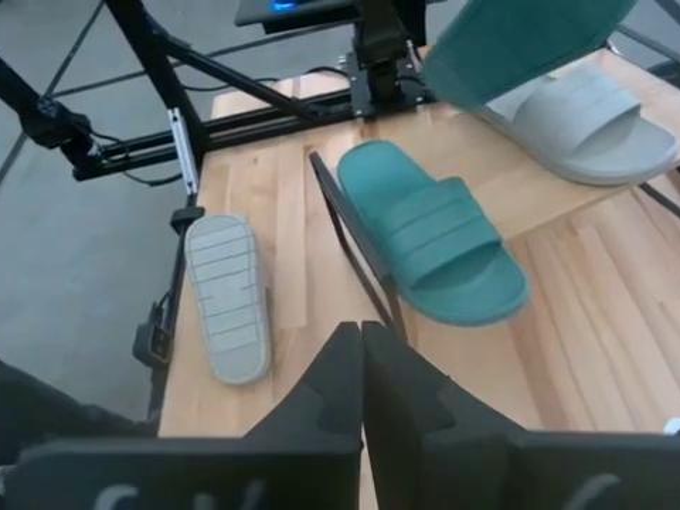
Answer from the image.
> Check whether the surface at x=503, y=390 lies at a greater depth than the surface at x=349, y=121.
No
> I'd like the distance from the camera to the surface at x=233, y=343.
In this image, the depth of the surface at x=233, y=343 is roughly 57.3 cm.
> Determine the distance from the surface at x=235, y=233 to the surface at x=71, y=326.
In the real scene, the surface at x=235, y=233 and the surface at x=71, y=326 are separated by 154.0 cm, point to point.
